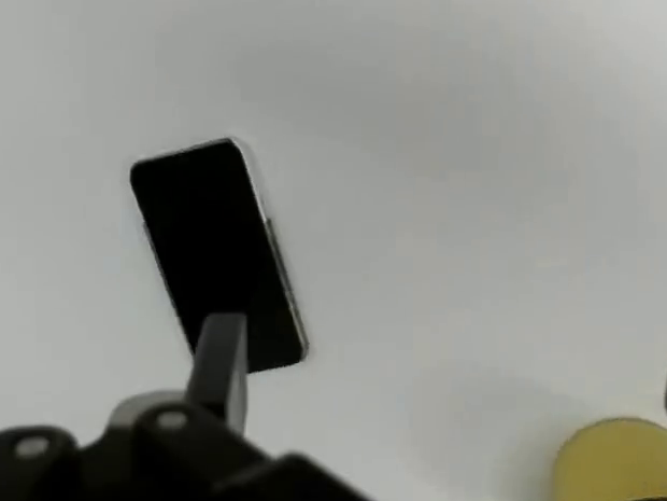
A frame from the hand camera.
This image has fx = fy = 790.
> Report the depth value at the cup seen at (x=627, y=470).
447 millimetres
> Give me the depth of the surface at (x=479, y=328).
481 millimetres
> Where along the depth axis is the surface at (x=586, y=140), counting from the camera?
436 millimetres
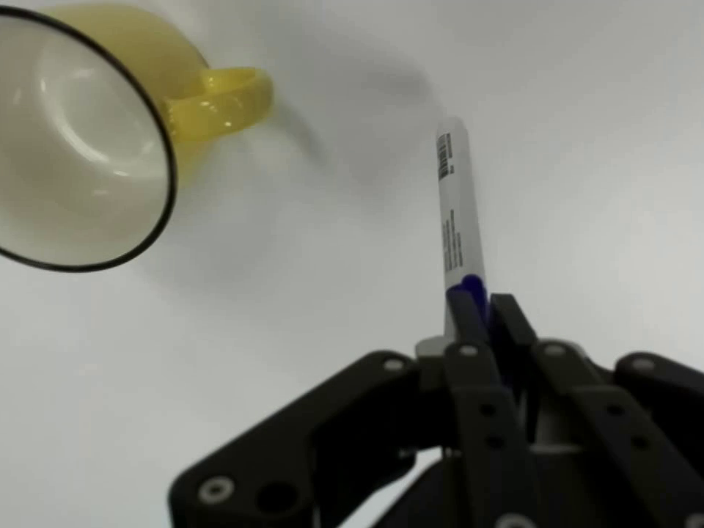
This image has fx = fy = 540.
> Report the depth value at the slim white marker seen at (x=459, y=206).
206 millimetres
> Give me the depth of the surface at (x=131, y=248).
218 millimetres
> Where along the depth axis is the surface at (x=336, y=298), counting from the camera?
334 millimetres
